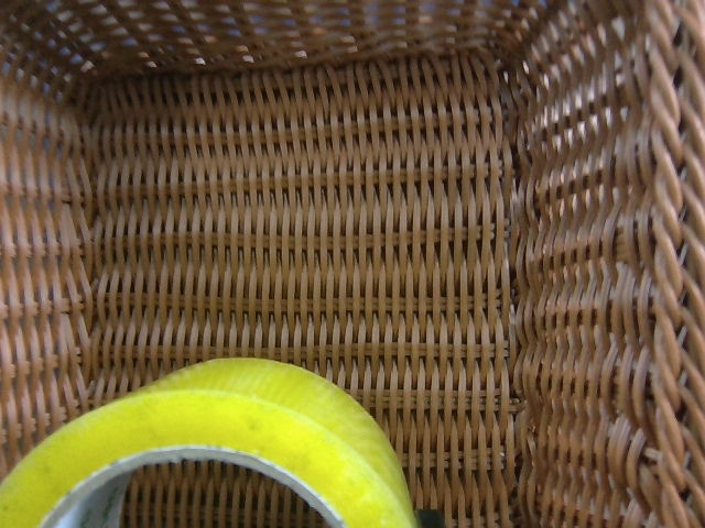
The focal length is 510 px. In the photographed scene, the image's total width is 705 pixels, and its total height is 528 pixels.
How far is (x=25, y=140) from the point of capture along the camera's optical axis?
0.629ft

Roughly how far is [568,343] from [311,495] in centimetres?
10.3

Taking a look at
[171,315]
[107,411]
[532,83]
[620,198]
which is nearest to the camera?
[107,411]

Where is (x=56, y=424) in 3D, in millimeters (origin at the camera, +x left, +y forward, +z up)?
(116, 200, -62)

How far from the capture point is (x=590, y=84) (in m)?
0.16

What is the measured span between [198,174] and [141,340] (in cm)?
7.1

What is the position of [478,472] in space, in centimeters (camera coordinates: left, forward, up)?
(-4.8, 19.5, -7.8)

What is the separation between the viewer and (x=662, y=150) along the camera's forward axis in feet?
0.45

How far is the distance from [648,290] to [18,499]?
6.56 inches

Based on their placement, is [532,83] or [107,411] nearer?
[107,411]

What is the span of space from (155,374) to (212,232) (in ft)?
0.20

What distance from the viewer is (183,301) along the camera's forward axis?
0.682 ft

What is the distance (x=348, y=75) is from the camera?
20.4 centimetres

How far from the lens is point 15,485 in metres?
0.12

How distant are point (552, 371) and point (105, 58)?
0.680 feet

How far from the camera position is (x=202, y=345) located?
0.21 metres

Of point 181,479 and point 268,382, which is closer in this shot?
point 268,382

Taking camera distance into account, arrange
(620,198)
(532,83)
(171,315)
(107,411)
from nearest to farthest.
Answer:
(107,411), (620,198), (532,83), (171,315)

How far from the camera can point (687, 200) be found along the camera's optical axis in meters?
0.14

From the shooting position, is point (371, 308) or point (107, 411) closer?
point (107, 411)

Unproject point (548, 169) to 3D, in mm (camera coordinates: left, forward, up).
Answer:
(-69, 181, 34)

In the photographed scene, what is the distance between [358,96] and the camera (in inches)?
8.09
